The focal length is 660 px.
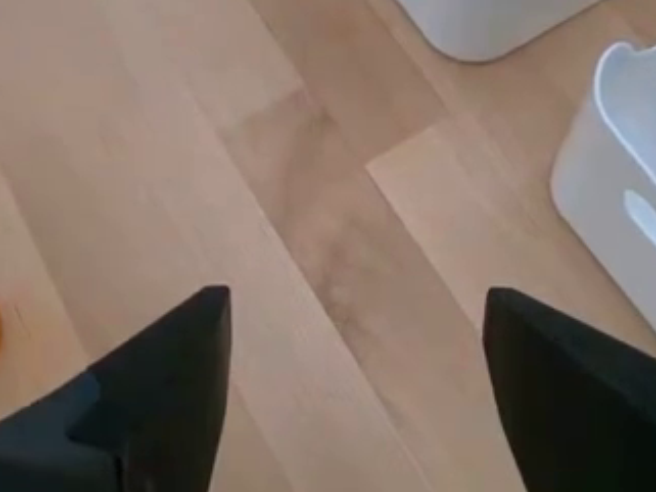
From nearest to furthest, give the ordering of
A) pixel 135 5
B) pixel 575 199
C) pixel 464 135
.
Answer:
pixel 575 199 → pixel 464 135 → pixel 135 5

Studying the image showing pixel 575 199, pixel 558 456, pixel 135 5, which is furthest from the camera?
pixel 135 5

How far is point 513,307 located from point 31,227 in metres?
0.252

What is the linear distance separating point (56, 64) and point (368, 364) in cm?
21.2

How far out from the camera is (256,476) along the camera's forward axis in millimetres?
256

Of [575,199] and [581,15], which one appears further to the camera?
[581,15]

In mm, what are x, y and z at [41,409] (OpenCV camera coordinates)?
(-29, 17, 67)

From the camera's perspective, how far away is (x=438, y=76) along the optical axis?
1.023ft

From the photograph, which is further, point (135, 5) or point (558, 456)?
point (135, 5)

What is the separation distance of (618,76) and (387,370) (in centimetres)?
14.2

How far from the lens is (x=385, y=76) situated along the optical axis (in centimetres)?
31.3

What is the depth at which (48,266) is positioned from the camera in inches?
11.29

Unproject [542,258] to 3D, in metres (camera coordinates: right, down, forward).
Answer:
(0.089, 0.005, 0.282)

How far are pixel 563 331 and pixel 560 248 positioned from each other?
20.1cm

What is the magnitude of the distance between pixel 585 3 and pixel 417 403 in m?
0.194

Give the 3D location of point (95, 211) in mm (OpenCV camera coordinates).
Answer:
(-106, -16, 295)

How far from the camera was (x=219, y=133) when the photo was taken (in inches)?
12.04

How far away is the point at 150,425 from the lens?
0.073m

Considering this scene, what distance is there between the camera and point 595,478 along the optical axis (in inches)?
3.11

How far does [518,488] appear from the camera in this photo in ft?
0.830

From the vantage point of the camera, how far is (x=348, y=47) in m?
0.319

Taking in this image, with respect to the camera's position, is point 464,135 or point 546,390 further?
point 464,135

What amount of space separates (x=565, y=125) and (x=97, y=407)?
0.906ft
